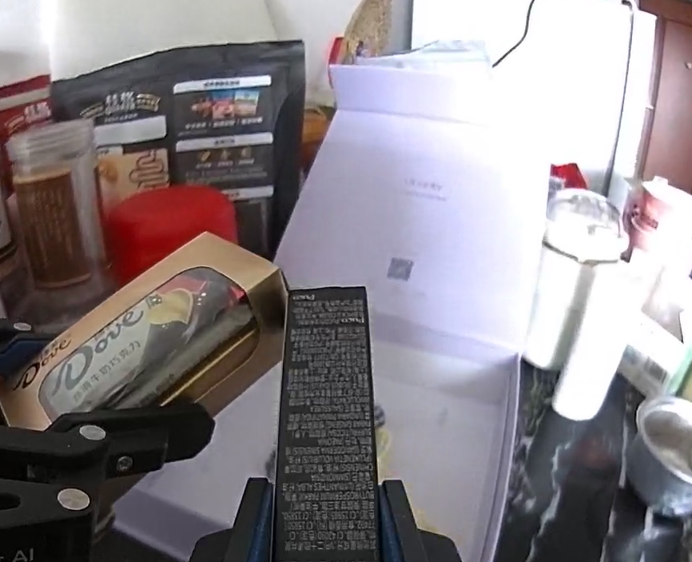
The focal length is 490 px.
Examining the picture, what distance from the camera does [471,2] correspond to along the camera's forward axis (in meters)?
0.880

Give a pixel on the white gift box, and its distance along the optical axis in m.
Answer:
(440, 394), 0.395 m

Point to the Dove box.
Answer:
(145, 346)

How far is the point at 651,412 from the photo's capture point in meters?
0.316

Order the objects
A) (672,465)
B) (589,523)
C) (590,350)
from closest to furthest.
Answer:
1. (672,465)
2. (589,523)
3. (590,350)

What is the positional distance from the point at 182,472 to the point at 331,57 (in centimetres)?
79.4

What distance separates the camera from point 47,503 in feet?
0.248

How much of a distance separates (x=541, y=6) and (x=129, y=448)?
3.365 ft

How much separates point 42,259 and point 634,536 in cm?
44.3

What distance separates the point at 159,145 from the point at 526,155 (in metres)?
0.335

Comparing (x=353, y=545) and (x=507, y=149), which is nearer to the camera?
(x=353, y=545)

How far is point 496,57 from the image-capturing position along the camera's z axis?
0.899 meters

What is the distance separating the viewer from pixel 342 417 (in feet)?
0.397

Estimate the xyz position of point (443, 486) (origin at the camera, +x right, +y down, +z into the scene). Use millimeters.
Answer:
(68, 137, 308)

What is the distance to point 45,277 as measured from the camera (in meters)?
0.279

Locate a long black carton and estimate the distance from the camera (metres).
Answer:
(328, 458), 0.113 metres

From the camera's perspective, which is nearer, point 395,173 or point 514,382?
point 514,382

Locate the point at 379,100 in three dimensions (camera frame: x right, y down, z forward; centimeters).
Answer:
(3.5, -18.5, 47.9)

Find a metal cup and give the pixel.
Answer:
[688, 458]

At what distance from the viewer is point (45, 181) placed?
254 mm

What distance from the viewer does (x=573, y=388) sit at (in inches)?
14.77
